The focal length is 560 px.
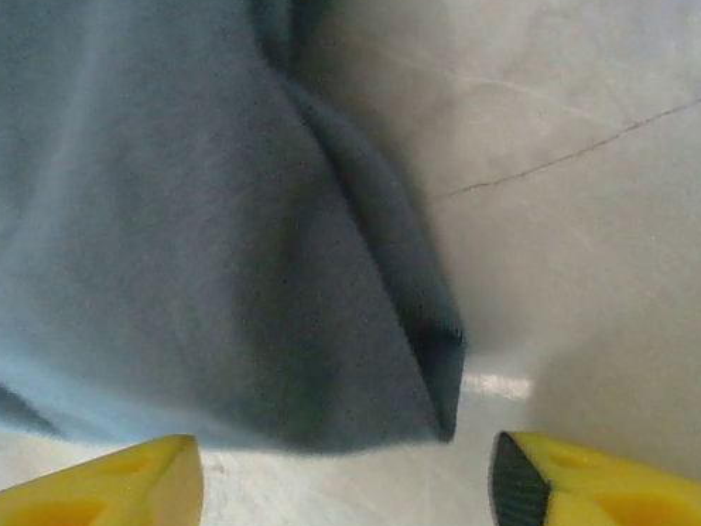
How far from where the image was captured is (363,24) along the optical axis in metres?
0.087

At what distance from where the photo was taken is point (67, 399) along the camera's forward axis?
0.399 feet

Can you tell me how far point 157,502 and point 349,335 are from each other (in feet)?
0.125

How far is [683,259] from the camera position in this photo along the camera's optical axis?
0.073 m

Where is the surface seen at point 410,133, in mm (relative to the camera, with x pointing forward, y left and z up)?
(89, -10, 21)

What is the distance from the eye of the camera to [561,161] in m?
0.077

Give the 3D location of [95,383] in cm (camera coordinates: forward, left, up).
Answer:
(10.5, 4.9, -2.3)

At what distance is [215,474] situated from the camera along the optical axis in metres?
0.173

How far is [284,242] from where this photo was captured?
90mm

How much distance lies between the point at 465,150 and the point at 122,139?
0.180 ft

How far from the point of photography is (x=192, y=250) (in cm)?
9.1

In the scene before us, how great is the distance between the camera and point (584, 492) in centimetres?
7.1

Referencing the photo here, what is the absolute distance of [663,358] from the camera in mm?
79

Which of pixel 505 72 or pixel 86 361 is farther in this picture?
pixel 86 361

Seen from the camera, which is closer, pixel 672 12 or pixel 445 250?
pixel 672 12

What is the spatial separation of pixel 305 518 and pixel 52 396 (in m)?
0.073

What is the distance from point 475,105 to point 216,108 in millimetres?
38

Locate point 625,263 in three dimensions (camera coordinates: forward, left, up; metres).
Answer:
(0.077, -0.038, 0.000)

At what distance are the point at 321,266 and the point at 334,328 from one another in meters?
0.011

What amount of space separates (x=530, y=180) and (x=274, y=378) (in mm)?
52

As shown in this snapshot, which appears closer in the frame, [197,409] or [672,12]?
[672,12]
